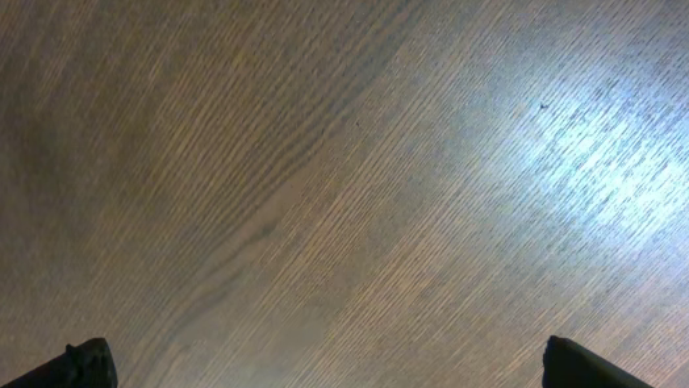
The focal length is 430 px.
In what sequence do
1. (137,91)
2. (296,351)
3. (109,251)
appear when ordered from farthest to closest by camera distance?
(296,351) > (109,251) > (137,91)

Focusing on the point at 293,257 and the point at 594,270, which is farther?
the point at 594,270

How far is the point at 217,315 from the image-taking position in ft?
0.830

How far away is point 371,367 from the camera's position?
0.899 feet

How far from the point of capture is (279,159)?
0.230 metres

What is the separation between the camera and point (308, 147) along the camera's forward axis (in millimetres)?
230

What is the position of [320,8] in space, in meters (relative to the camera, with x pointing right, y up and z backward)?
(-0.012, 0.091, -0.211)

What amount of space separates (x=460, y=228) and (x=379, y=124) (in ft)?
0.257

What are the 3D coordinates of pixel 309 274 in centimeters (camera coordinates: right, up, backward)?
(-2.1, -4.8, -25.1)

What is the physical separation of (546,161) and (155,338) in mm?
253

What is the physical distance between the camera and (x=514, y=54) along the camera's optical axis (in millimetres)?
227

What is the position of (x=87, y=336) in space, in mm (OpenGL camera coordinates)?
(-158, -87, -249)

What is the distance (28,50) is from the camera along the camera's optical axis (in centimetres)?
20.2

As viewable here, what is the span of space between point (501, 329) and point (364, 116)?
16.3 cm

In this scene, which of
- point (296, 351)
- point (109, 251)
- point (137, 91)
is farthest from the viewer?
point (296, 351)

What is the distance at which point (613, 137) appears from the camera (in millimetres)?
245

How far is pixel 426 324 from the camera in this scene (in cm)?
26.9

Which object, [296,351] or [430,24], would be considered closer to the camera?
[430,24]

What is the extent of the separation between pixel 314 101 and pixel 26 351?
233 mm

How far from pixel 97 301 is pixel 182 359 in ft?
0.204

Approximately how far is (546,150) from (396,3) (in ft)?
0.377

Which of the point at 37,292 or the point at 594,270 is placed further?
the point at 594,270

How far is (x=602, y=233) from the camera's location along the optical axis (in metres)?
0.262
